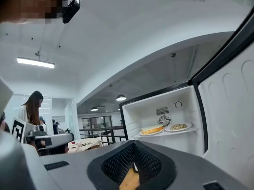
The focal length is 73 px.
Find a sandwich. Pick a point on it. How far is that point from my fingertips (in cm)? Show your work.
Where the fingertips would meet: at (130, 139), depth ≈ 10.7 cm
Sandwich: at (152, 130), depth ≈ 39.4 cm
Forward = object depth − fingertip depth = 39.4 − 10.7 = 28.7 cm
Right of the fingertips ≈ 10.6 cm
Down from the fingertips ≈ 8.7 cm
Total distance = √(forward² + right² + down²) = √(28.7² + 10.6² + 8.7²) = 31.8 cm
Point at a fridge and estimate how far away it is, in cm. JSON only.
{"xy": [173, 115], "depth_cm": 47.6}
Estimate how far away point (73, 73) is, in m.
2.60
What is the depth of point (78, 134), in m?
2.46
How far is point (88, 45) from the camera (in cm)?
186.3
